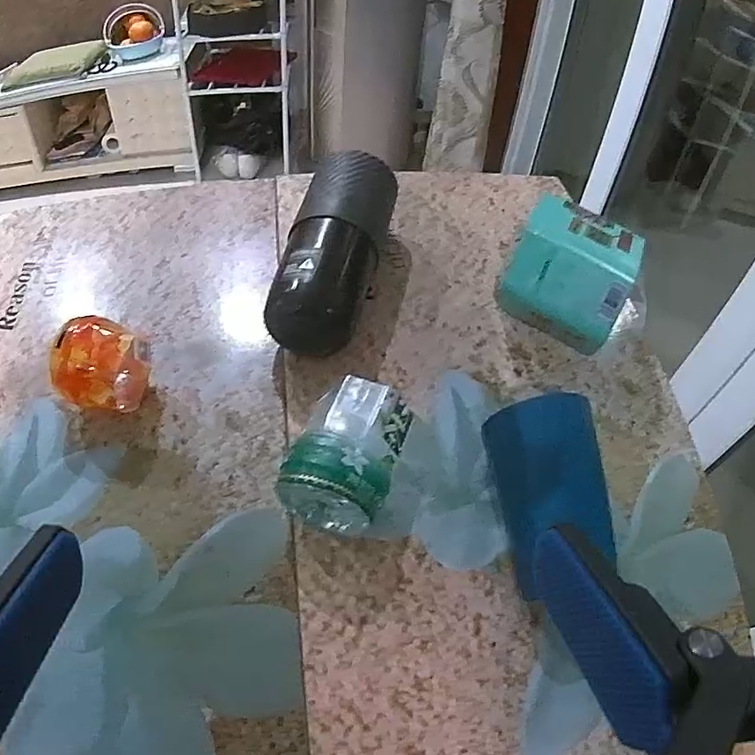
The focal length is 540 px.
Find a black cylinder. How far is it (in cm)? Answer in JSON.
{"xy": [337, 235], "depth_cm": 38.0}
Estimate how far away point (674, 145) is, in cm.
153.7
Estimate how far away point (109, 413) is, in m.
0.379
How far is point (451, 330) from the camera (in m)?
0.421
